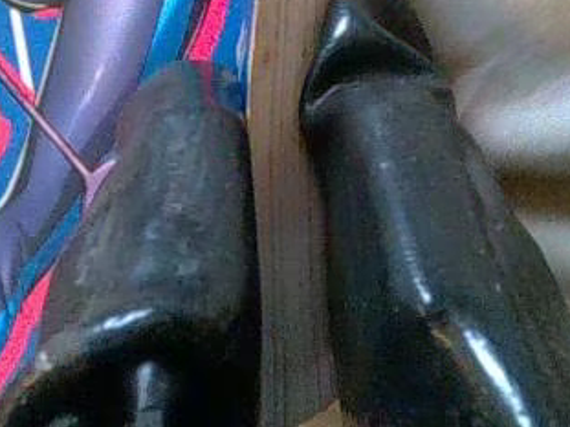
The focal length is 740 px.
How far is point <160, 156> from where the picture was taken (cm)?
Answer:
6.4
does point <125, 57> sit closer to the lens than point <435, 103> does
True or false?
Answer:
false
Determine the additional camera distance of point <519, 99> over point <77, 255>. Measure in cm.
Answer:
2.7
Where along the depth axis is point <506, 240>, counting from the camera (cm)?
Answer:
6.2
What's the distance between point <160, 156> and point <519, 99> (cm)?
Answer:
4.6
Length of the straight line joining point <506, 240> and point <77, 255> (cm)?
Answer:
3.6
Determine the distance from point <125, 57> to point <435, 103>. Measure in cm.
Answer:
5.8
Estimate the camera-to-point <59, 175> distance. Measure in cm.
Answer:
12.9
